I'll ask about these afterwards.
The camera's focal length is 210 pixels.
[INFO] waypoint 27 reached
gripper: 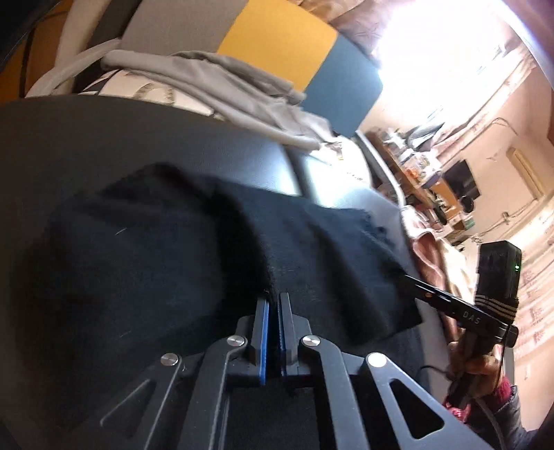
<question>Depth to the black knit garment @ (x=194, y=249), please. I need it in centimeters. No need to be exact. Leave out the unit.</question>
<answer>15</answer>
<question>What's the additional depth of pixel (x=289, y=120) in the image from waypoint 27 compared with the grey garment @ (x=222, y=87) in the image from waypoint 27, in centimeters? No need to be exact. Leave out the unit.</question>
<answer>15</answer>
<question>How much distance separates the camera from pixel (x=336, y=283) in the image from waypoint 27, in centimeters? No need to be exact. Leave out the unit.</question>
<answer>19</answer>
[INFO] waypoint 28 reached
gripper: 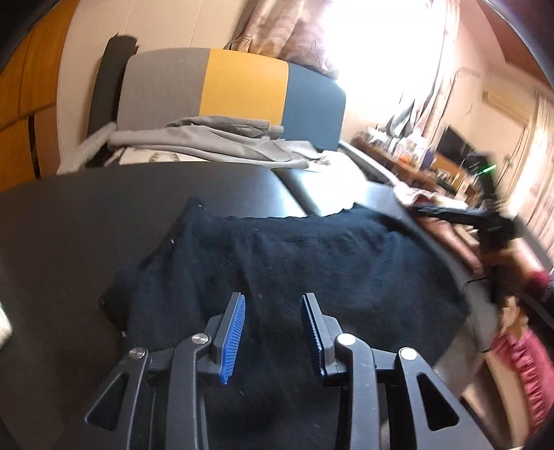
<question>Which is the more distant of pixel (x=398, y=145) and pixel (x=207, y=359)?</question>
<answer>pixel (x=398, y=145)</answer>
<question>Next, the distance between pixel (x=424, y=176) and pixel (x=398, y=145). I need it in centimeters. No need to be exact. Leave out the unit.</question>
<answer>30</answer>
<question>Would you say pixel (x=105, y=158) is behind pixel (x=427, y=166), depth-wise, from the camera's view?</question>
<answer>No</answer>
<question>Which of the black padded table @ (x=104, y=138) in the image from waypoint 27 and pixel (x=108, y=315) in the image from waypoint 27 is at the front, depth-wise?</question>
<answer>pixel (x=108, y=315) in the image from waypoint 27</answer>
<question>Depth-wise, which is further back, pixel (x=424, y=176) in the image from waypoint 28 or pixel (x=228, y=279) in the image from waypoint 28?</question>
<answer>pixel (x=424, y=176) in the image from waypoint 28</answer>
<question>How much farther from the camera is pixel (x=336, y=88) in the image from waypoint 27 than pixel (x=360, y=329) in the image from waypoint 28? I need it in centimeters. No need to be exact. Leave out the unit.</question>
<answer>55</answer>
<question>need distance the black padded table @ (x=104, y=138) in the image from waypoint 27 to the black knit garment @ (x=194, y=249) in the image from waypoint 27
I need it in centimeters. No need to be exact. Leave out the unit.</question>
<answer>17</answer>
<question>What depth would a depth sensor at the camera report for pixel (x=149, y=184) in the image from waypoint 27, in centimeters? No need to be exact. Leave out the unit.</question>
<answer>16</answer>
